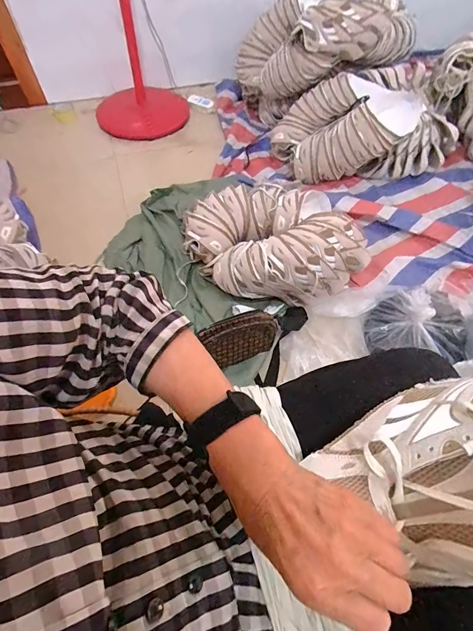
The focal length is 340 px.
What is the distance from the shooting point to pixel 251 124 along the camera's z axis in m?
1.468

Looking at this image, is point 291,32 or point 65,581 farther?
point 291,32

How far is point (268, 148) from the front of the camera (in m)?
1.410

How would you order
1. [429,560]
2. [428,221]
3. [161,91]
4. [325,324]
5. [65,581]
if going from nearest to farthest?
[65,581]
[429,560]
[325,324]
[428,221]
[161,91]

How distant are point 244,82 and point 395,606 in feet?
5.713

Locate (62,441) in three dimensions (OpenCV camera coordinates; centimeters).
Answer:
(-11.2, 8.1, 21.6)

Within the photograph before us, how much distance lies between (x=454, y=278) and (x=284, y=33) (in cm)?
111.3

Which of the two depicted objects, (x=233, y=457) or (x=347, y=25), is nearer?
(x=233, y=457)

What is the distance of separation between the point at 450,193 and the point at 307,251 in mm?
767

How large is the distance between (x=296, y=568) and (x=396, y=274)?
3.222ft

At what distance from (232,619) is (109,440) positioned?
6.05 inches

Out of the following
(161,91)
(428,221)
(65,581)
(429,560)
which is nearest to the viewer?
(65,581)

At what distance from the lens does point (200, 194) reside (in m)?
1.172

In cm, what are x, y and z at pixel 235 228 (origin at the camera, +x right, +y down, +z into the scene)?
(-0.2, -25.4, 98.5)

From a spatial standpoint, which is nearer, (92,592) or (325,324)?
(92,592)

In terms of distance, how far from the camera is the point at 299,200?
3.251ft

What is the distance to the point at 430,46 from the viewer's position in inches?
82.60

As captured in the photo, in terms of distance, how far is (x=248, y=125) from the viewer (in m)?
1.441

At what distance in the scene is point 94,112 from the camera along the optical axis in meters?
1.793

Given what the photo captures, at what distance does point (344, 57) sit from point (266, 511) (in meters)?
1.482

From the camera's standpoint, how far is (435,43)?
2.103 metres

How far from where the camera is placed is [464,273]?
3.327ft

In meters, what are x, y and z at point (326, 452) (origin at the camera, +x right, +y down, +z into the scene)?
(0.082, 0.125, 0.306)
